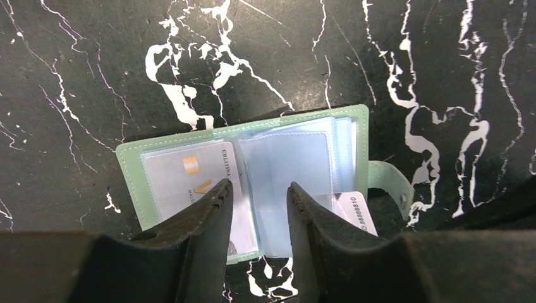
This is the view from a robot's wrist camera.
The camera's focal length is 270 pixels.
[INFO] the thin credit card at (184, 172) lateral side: left
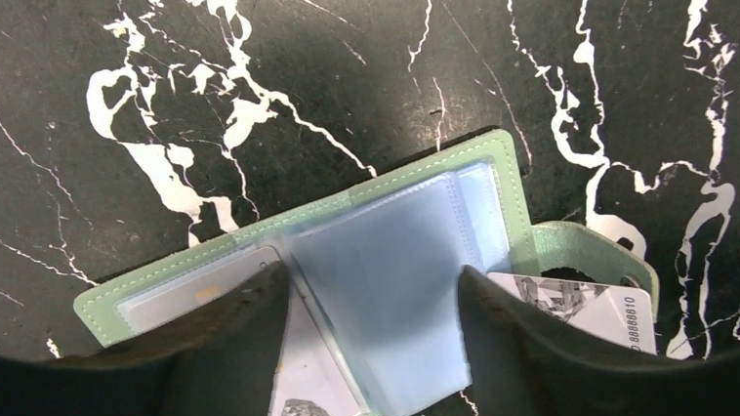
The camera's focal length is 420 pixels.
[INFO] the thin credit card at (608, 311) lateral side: right
